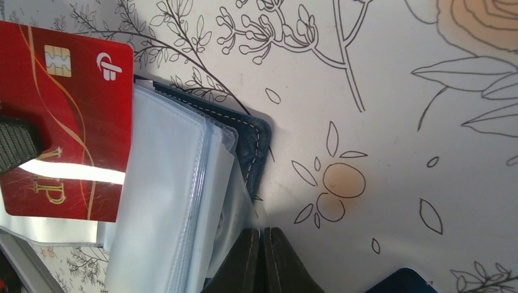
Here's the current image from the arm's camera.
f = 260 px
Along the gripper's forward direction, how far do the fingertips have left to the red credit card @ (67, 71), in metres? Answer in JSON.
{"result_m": 0.033}
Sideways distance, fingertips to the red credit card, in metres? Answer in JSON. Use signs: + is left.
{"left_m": 0.080}
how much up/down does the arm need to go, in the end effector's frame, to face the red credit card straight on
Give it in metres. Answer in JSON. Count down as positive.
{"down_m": -0.055}
